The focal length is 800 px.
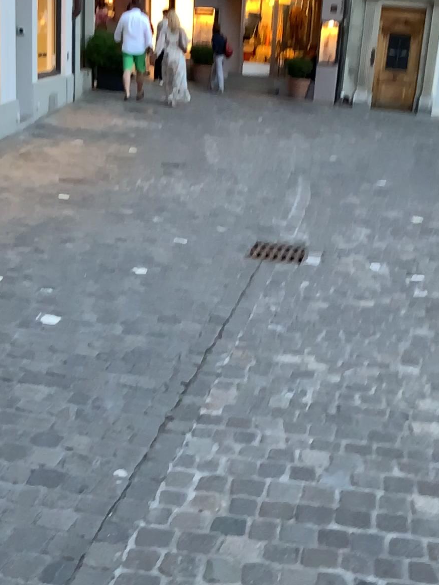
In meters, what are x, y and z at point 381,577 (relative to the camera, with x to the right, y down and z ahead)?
(0.42, 0.73, 2.05)

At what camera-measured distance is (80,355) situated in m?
3.36

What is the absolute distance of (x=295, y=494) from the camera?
2441 mm

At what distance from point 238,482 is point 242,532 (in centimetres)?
26

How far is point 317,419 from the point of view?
2922mm

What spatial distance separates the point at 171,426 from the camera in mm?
2838

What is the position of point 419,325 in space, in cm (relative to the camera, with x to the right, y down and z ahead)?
(97, 16, 383)

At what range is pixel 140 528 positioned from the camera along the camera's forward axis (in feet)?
7.38

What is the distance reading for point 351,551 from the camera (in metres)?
2.16

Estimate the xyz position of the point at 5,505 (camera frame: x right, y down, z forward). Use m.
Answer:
(-0.60, 0.60, 2.29)

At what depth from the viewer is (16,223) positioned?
15.9 feet

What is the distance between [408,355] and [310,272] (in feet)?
4.03

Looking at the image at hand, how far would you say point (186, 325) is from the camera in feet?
12.5

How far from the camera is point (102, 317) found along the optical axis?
379cm
